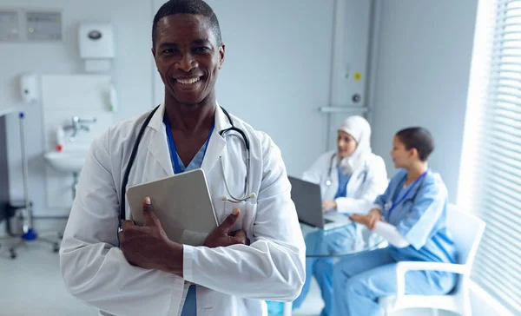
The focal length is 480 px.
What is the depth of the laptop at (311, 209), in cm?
232.8
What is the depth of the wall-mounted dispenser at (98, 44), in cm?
378.7
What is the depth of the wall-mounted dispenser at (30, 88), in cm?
381.4
